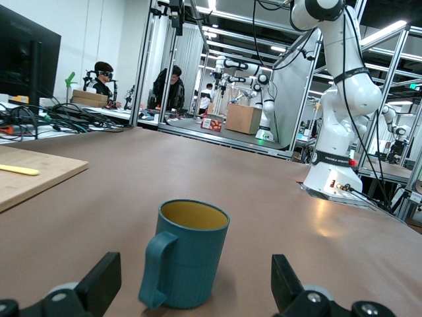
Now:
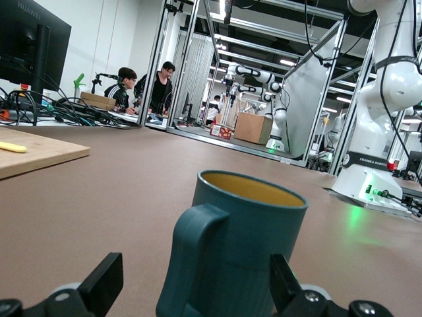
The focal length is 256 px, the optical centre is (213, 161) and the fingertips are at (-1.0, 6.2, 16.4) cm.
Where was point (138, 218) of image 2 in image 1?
[132, 222]
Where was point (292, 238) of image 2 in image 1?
[219, 247]
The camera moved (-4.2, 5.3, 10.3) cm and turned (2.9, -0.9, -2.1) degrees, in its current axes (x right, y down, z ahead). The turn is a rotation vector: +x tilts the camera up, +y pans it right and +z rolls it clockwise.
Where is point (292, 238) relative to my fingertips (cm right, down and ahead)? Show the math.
Same point in image 1: (219, 247)
Lens distortion: small
With the camera's turn undone = (219, 247) rotated by (-2.9, 0.9, 2.1) degrees = (220, 262)
Disparity in x = 220 - 292 = -72 px
Pixels from centre = 220 - 213 = 7 px
Depth = (focal length * move right - pixels from centre * move ahead) / disparity = (256 * (-4.2) - 7 * 10.3) / (-72) = (-1075.2 - 72.1) / (-72) = -1147.3 / (-72) = 15.9 cm
Right of the camera = (x - centre x) * depth / focal length = (292 - 213) * 15.9 / 256 = 4.9 cm
Down from the camera = (y - centre y) * depth / focal length = (238 - 161) * 15.9 / 256 = 4.8 cm
Offset = (right, down, depth) - fingertips = (4.9, 4.8, 15.9) - (-1.0, 6.2, 16.4) = (5.9, -1.4, -0.5) cm
Is that point where the fingertips would close? no
